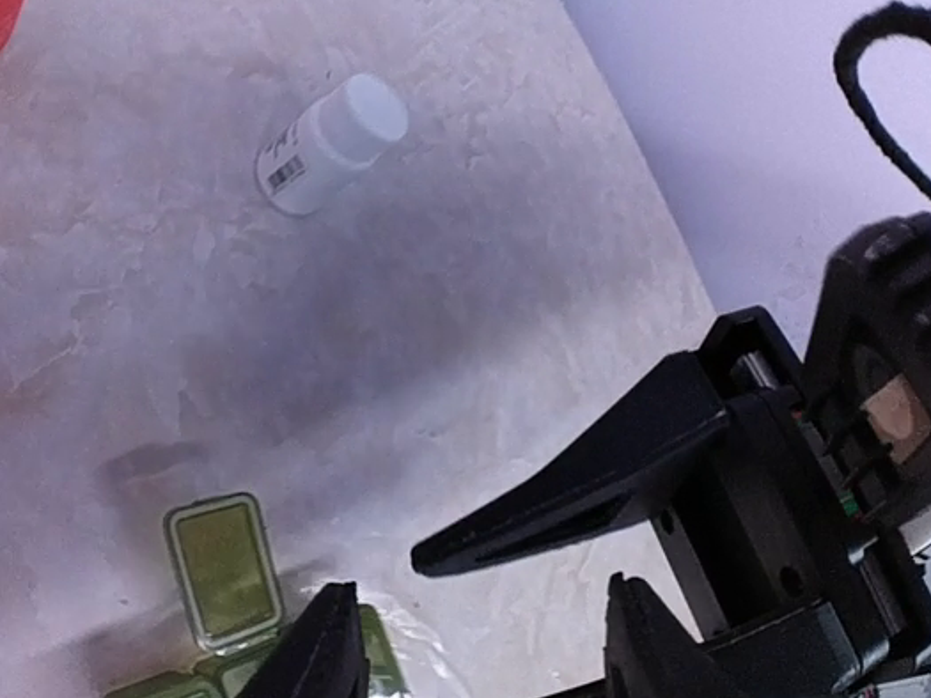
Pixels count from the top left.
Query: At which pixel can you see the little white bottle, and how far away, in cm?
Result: 330,142, 21.2 centimetres
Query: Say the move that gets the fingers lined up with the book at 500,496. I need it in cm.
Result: not in the image
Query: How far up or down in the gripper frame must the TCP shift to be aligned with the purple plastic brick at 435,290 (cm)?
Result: purple plastic brick not found
